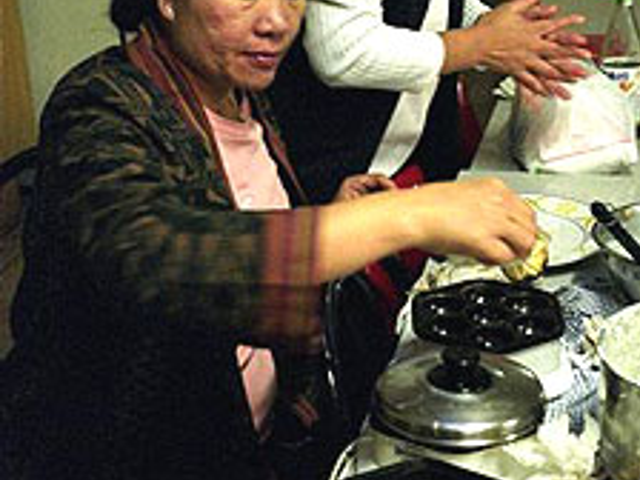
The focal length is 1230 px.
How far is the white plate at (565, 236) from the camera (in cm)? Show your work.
Edges: (537, 194), (562, 270)
Real size ≈ 10.8 cm
Size in the image = √((562 - 537)² + (270 - 194)²) = 80 px
Distance = focal length × real size / size in the image = 1230 × 10.8 / 80 = 166.1 cm
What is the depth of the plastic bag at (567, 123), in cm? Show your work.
Edges: (510, 124), (636, 124)
Real size ≈ 19.4 cm
Size in the image = 636 - 510 = 126 px
Distance = focal length × real size / size in the image = 1230 × 19.4 / 126 = 189.4 cm
